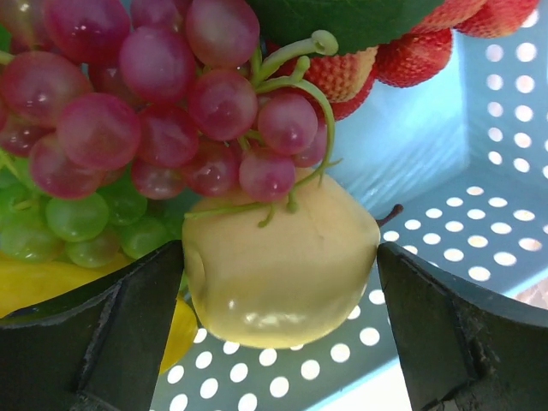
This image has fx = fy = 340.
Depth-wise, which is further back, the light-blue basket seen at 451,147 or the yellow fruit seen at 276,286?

the light-blue basket

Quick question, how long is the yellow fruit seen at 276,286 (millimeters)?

75mm

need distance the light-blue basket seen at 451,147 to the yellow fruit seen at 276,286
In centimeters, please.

15.7cm

